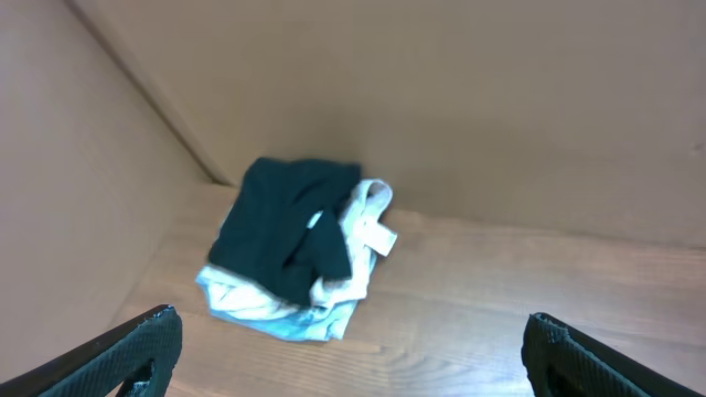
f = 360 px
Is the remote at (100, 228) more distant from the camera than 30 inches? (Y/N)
I can't tell, because I don't see any remote.

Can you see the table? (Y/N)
Y

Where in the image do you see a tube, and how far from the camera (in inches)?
I can't answer that: there isn't a tube in the photo.

